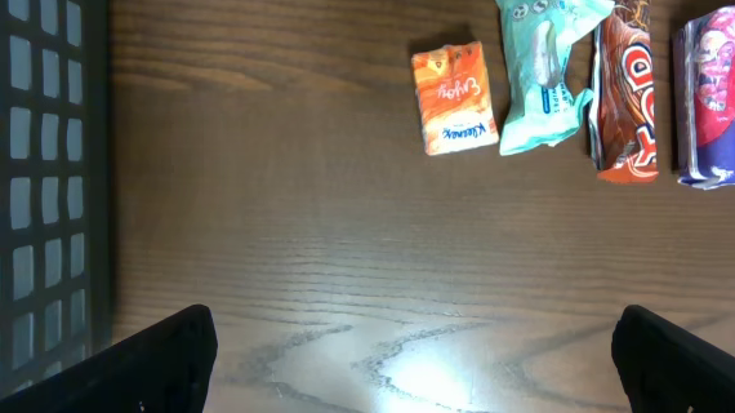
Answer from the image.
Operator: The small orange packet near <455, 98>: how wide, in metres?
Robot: 0.051
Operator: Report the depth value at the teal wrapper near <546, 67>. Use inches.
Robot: 11.3
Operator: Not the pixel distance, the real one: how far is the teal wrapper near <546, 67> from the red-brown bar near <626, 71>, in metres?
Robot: 0.061
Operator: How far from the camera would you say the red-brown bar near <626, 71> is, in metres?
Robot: 0.296
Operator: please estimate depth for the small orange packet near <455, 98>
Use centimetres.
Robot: 29.1
